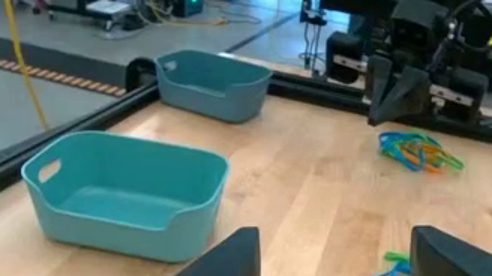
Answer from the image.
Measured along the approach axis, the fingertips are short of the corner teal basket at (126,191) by 33.1 cm.
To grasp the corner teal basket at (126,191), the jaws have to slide left.
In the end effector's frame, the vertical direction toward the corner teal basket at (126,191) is down.
